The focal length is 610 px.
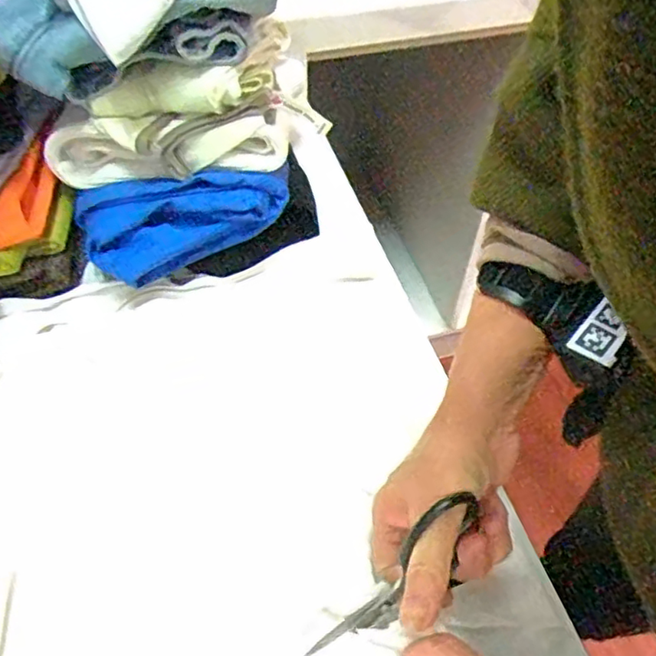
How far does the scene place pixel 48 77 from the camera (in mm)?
436

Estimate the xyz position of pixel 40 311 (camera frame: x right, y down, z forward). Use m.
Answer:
(-0.238, -0.014, 0.506)

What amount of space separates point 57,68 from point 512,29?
60.5 cm

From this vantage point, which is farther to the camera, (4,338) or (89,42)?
(4,338)

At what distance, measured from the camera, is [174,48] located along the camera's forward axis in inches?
16.82

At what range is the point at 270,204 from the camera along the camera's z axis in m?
0.503

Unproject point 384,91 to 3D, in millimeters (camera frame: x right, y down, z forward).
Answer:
(73, -306, 793)

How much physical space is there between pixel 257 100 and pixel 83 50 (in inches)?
4.98

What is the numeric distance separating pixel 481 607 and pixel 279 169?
35.2 centimetres

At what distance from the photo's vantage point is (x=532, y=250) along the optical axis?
0.329 metres

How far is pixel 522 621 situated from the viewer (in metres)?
0.371

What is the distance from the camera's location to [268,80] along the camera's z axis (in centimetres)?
47.0

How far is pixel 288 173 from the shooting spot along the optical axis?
0.503m

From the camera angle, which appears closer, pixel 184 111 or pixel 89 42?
pixel 89 42

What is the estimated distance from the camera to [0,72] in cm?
43.3

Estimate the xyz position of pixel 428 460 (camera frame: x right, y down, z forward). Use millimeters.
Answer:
(54, 71, 328)

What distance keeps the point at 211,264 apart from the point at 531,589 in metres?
0.350

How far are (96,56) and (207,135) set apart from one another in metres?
0.092

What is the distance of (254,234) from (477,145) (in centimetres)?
55.4

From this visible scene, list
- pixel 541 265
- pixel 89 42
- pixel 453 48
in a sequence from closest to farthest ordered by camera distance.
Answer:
pixel 541 265, pixel 89 42, pixel 453 48

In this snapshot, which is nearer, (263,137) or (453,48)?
(263,137)

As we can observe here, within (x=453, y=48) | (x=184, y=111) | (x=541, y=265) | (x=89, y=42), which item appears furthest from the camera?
(x=453, y=48)

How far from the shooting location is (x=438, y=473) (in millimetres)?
326
